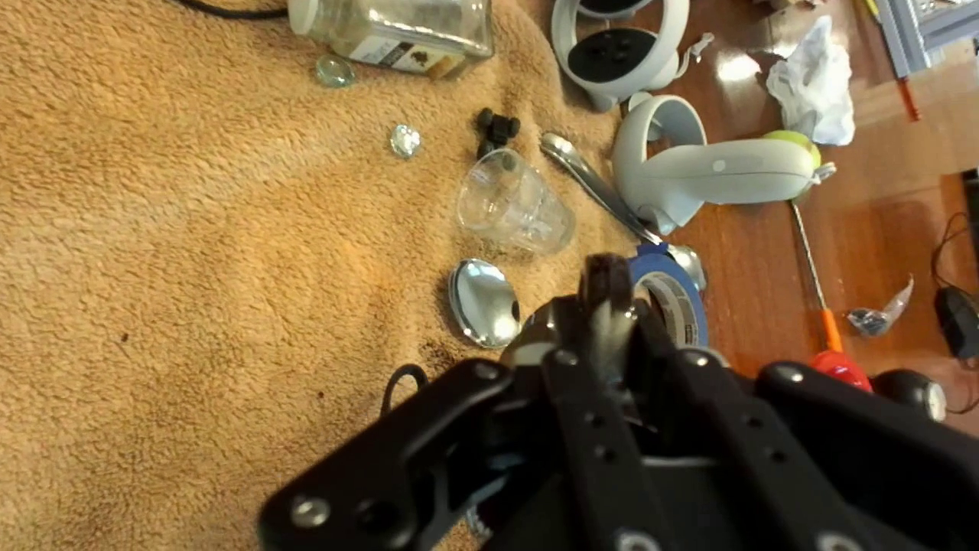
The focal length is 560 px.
How long is the cup, measured along its longest visible side? A rough figure will do.
72 mm

The cup: how wide? A rough figure will do.
48 mm

depth from camera for the cup
A rough figure will do.
329 mm

